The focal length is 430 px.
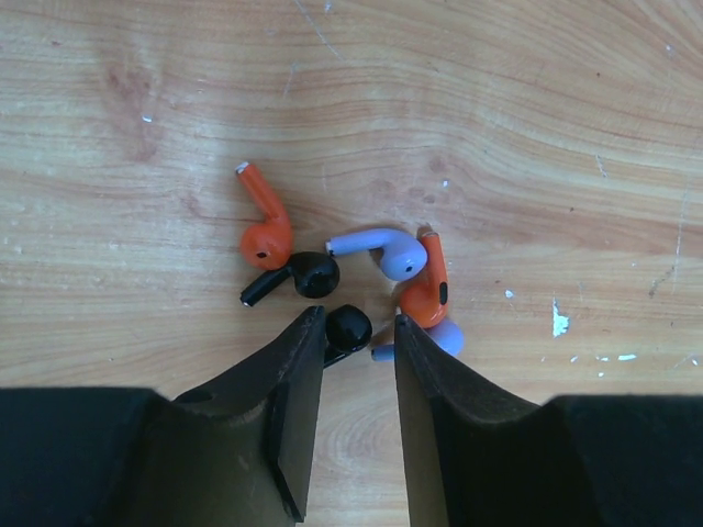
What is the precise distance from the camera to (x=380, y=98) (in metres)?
0.129

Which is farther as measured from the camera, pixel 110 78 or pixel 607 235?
pixel 607 235

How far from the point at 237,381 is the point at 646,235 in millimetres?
161

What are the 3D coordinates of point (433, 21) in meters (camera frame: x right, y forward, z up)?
(0.022, 0.124, 0.072)

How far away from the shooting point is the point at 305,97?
0.412 feet

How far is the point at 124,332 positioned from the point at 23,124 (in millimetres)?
67

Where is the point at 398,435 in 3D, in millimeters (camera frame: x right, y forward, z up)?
(17, 178, -70)

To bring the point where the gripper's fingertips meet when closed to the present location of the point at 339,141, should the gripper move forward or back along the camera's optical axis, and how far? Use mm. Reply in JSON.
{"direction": "back", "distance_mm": 18}

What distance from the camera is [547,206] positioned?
0.500ft

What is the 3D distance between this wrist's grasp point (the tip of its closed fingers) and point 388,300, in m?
0.014

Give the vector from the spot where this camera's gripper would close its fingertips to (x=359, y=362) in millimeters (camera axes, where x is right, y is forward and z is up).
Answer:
(1, 12, -17)

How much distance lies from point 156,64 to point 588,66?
0.431 ft

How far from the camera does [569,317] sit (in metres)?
0.172

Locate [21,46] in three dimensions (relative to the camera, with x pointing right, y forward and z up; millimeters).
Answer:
(-86, 109, 57)

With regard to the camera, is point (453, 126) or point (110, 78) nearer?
point (110, 78)

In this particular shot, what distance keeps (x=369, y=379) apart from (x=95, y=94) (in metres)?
0.128

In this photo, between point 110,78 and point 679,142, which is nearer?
point 110,78

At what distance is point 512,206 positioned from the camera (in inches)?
5.90

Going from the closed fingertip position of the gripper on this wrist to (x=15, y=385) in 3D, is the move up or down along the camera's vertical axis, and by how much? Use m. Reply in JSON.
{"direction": "down", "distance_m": 0.021}

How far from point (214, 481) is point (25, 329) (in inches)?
4.73

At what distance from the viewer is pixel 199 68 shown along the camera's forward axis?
0.118m

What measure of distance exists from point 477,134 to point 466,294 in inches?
2.25

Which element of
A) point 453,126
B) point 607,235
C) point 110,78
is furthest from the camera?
point 607,235

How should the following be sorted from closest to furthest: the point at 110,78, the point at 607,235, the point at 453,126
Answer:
the point at 110,78 < the point at 453,126 < the point at 607,235

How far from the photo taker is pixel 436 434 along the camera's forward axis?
6.3cm

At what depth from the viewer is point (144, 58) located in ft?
0.376

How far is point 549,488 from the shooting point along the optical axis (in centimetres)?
3.4
